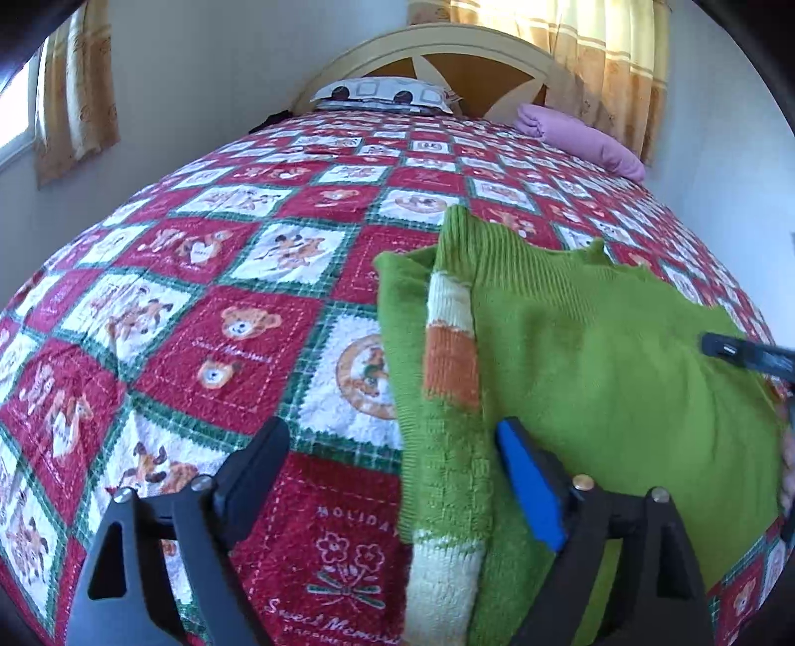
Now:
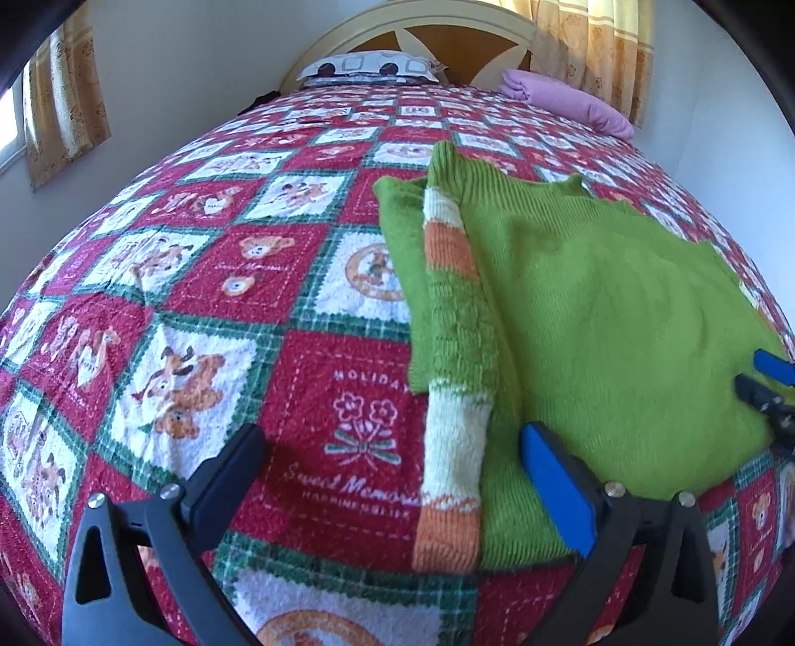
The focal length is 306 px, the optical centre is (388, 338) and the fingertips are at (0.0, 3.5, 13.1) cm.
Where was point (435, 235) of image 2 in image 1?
[436, 347]
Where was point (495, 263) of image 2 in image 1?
[504, 372]
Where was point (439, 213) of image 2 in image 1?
[444, 311]
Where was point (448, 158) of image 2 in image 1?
[460, 226]
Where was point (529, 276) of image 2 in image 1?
[542, 387]
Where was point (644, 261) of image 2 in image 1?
[663, 351]
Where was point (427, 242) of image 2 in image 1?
[426, 355]
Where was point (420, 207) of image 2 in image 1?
[424, 300]
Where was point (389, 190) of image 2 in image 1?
[390, 272]
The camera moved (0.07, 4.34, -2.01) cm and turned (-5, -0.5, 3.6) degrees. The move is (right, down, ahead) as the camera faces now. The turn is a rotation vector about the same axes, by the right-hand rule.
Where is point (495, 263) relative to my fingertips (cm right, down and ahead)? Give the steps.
Match in image 1: (504, 372)
Lens distortion: too large to triangulate
Depth by eye ≈ 14.3 cm
Right of the camera ≈ 5.4 cm
Down from the camera ≈ -3.8 cm
From the fingertips = (right, down, depth) - fingertips = (5.4, -3.8, 14.3) - (0.0, 3.5, 13.1) = (5.4, -7.3, 1.2) cm
If I closed now, would that point be between the fingertips? no
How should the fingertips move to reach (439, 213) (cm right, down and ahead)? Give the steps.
Match in image 1: (444, 311)
Lens distortion: too large to triangulate
Depth by eye ≈ 15.6 cm
Right of the camera ≈ 2.8 cm
Down from the camera ≈ -6.8 cm
From the fingertips = (right, down, depth) - fingertips = (2.8, -6.8, 15.6) - (0.0, 3.5, 13.1) = (2.8, -10.3, 2.5) cm
If I closed now, would that point be between the fingertips? no
